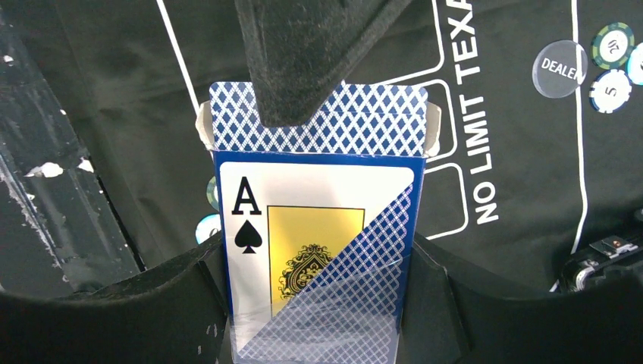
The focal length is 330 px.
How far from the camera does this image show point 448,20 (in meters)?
0.28

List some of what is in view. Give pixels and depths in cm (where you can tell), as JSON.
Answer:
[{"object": "clear dealer button", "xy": [560, 68]}, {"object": "deck box", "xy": [303, 251], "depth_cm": 11.0}]

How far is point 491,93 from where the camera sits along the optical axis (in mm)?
301

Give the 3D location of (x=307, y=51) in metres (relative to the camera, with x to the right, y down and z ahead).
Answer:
(-0.003, -0.031, 0.077)

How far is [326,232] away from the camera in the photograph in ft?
0.35

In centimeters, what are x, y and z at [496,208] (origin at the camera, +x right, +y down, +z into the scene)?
(17.6, 2.3, 33.0)

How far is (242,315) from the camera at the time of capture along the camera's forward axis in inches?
4.63

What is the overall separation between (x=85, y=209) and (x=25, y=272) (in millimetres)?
81

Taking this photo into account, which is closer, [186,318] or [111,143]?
[186,318]

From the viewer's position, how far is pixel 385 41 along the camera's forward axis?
281 millimetres

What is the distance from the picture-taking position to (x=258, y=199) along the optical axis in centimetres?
10.6

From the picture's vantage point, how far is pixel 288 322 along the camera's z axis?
0.12 meters

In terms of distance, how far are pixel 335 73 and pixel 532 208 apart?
336 mm

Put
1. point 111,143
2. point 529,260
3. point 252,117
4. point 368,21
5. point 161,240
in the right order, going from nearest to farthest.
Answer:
1. point 368,21
2. point 252,117
3. point 111,143
4. point 161,240
5. point 529,260

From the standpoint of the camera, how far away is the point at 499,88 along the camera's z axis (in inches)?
11.83

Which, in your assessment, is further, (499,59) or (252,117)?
(499,59)

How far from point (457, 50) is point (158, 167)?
283mm

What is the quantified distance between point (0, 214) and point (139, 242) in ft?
0.38
